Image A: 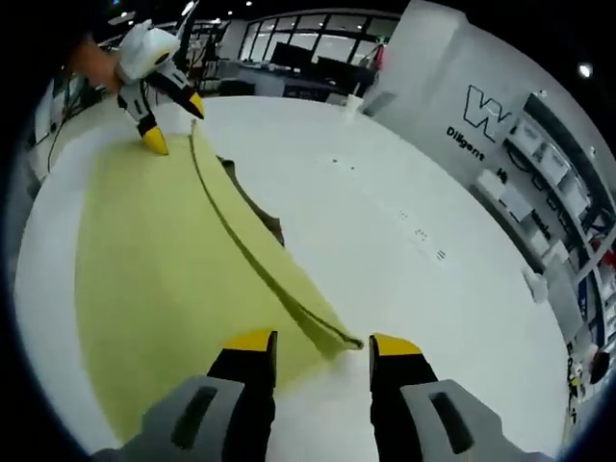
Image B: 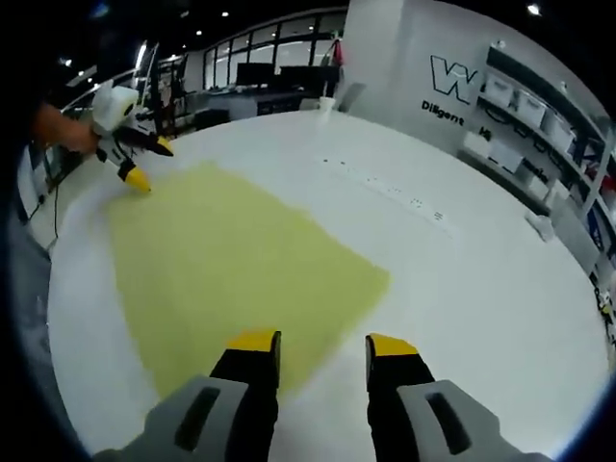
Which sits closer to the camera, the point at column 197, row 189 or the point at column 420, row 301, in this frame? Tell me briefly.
The point at column 420, row 301 is the nearer one.
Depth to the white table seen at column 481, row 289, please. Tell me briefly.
19.2 cm, roughly.
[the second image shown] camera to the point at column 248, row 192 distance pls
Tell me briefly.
26.1 cm.
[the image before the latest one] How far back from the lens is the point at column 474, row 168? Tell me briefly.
Its depth is about 167.9 cm.
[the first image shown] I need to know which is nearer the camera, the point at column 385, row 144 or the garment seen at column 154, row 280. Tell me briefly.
The garment seen at column 154, row 280, by the look of it.
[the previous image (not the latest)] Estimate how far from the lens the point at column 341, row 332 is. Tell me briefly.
Roughly 13.2 cm from the viewpoint.
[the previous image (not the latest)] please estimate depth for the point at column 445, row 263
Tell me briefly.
Approximately 24.9 cm.
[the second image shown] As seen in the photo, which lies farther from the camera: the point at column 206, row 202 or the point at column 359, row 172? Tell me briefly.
The point at column 359, row 172 is farther.
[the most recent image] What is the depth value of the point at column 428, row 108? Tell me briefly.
The depth is 172.6 cm.
